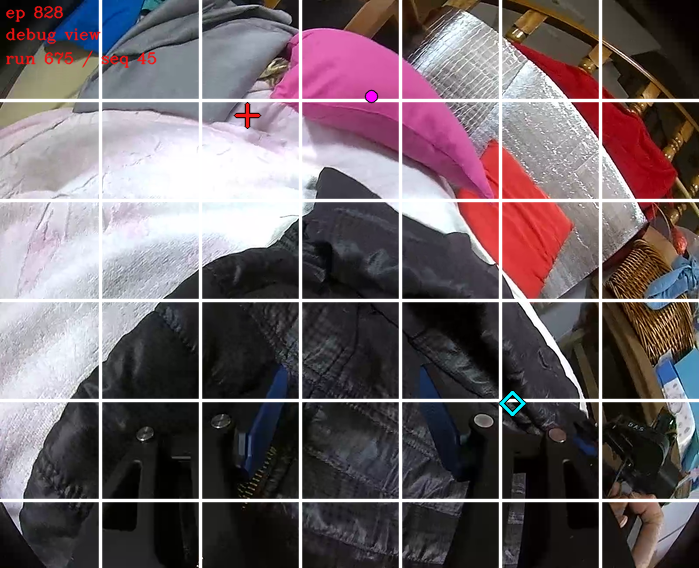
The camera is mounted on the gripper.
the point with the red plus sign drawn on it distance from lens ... 33.3 cm
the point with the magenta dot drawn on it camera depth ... 27.3 cm
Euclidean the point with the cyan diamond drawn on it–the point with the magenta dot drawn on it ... 39.7 cm
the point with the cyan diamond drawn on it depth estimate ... 22.5 cm
